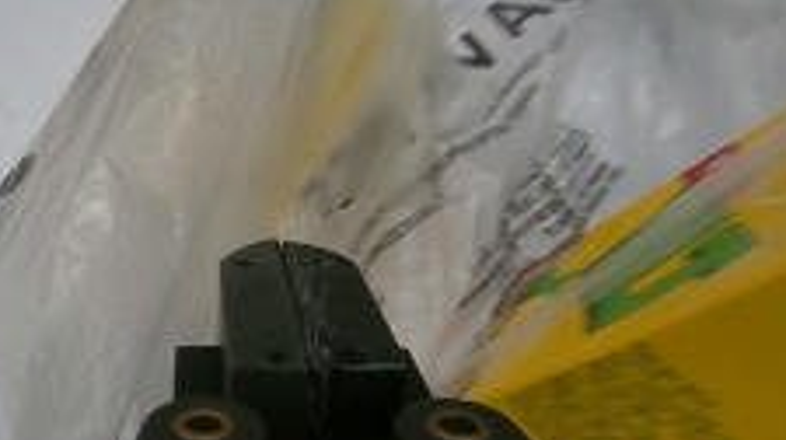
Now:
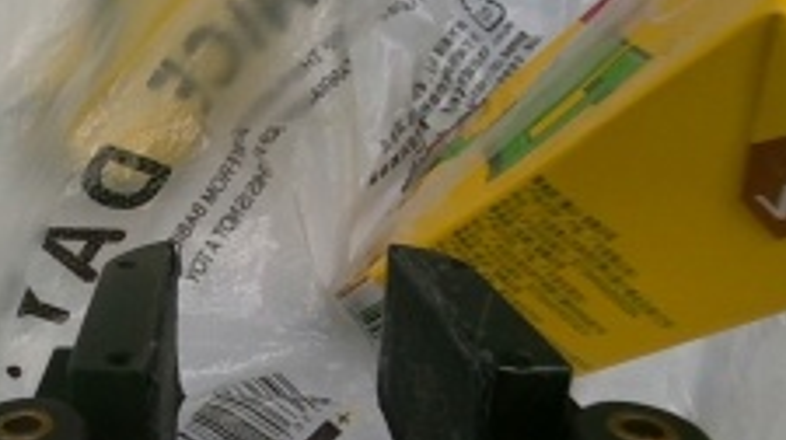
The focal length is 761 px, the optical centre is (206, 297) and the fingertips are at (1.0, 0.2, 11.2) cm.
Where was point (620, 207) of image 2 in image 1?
[721, 380]
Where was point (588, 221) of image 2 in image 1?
[688, 388]
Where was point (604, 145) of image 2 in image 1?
[709, 323]
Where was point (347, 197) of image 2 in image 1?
[438, 320]
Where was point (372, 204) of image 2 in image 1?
[461, 327]
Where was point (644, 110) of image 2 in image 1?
[752, 299]
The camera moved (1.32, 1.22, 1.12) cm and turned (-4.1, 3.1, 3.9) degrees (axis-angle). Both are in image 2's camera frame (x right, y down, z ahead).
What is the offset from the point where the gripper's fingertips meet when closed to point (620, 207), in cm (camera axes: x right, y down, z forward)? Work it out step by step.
Match in image 1: (721, 380)
Lens distortion: small
Corrected for the turn = (721, 380) rotated by (4.1, -3.1, -3.9) degrees = (664, 291)
Parallax in y = 291 - 207 = 84 px
Pixels from centre = 291 - 297 = -6 px
Depth = (focal length × move down - pixels from centre × move ahead) / parallax = (761 × 1.22 - (-6) × 1.12) / 84 = (928.42 - (-6.72)) / 84 = 935.14 / 84 = 11.1 cm
Right of the camera = (x - centre x) × depth / focal length = (620 - 206) × 11.1 / 761 = 6.0 cm
Down from the camera = (y - centre y) × depth / focal length = (207 - 297) × 11.1 / 761 = -1.3 cm
From the fingertips = (right, down, depth) - fingertips = (6.0, -1.3, 11.1) - (1.0, 0.2, 11.2) = (5.0, -1.5, -0.1) cm
Between the fingers? no
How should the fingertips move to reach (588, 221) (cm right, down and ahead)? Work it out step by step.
Match in image 1: (688, 388)
Lens distortion: small
Corrected for the turn = (688, 388) rotated by (4.1, -3.1, -3.9) degrees = (633, 301)
Parallax in y = 301 - 221 = 80 px
Pixels from centre = 301 - 297 = 4 px
Depth = (focal length × move down - pixels from centre × move ahead) / parallax = (761 × 1.22 - 4 × 1.12) / 80 = (928.42 - 4.48) / 80 = 923.94 / 80 = 11.5 cm
Right of the camera = (x - centre x) × depth / focal length = (588 - 206) × 11.5 / 761 = 5.8 cm
Down from the camera = (y - centre y) × depth / focal length = (221 - 297) × 11.5 / 761 = -1.1 cm
From the fingertips = (right, down, depth) - fingertips = (5.8, -1.1, 11.5) - (1.0, 0.2, 11.2) = (4.8, -1.3, 0.3) cm
Between the fingers? maybe
